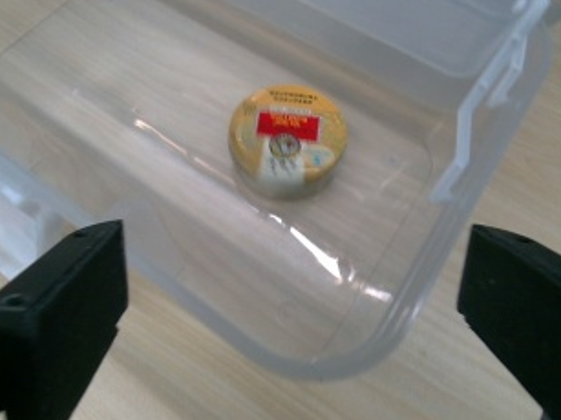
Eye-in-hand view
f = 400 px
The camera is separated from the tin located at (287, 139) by 10 inches.
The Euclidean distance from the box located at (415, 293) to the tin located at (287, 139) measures 5 inches.
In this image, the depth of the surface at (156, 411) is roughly 8 inches.
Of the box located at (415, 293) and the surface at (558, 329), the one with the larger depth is the box located at (415, 293).
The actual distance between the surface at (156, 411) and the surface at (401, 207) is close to 7 inches.
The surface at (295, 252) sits 9 inches from the camera.
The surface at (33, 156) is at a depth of 10 inches.
